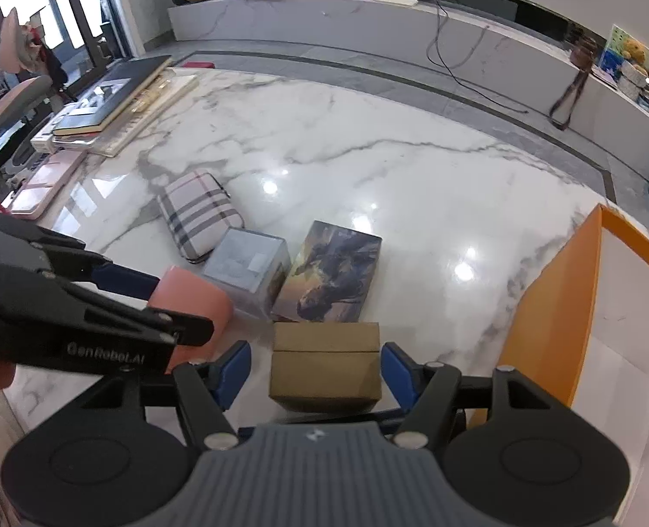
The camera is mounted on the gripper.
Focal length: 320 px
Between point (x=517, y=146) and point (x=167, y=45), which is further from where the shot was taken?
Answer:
Point (x=167, y=45).
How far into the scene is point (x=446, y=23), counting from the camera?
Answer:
1063 millimetres.
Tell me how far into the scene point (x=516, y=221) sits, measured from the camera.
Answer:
284 millimetres.
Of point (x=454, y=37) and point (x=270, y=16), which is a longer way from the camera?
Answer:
Point (x=270, y=16).
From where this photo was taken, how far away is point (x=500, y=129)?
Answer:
1045 millimetres.
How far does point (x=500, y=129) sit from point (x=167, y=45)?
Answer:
2392 millimetres.
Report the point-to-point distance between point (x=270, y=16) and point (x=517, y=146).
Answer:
1480 millimetres.
